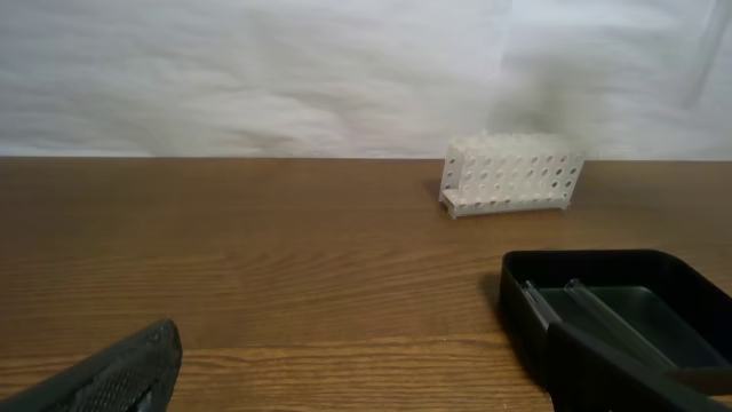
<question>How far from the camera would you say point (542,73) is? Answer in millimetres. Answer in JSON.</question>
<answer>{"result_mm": 592}</answer>
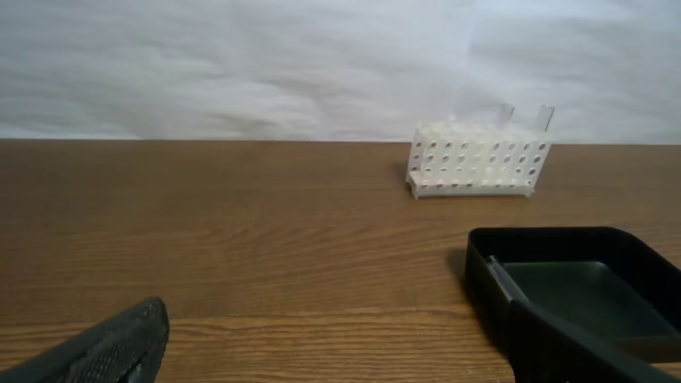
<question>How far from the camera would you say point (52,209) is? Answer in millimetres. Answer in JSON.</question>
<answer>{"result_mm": 413}</answer>
